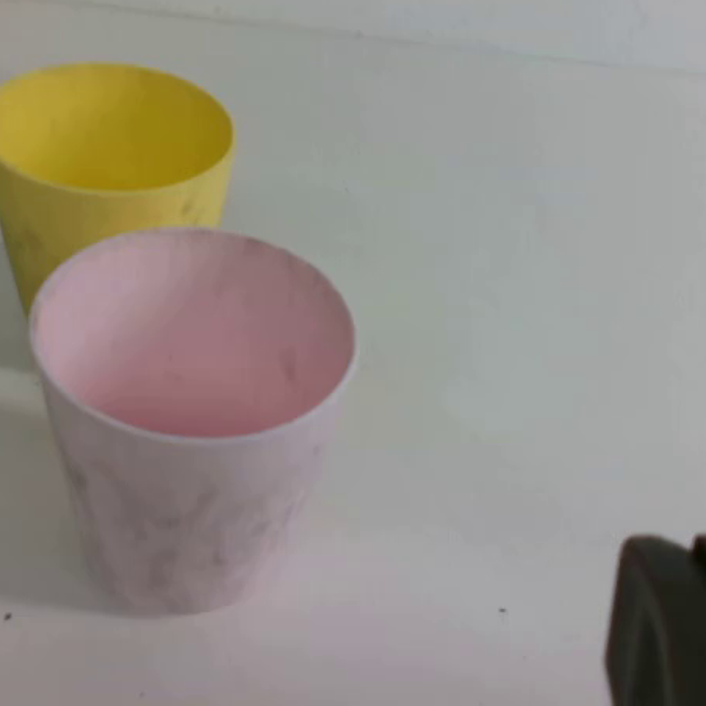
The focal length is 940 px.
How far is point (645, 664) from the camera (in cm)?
10.3
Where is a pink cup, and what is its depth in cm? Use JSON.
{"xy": [193, 349], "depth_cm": 25.9}
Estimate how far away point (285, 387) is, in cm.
25.2
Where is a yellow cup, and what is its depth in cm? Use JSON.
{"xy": [99, 151], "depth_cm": 31.4}
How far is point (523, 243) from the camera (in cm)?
40.5
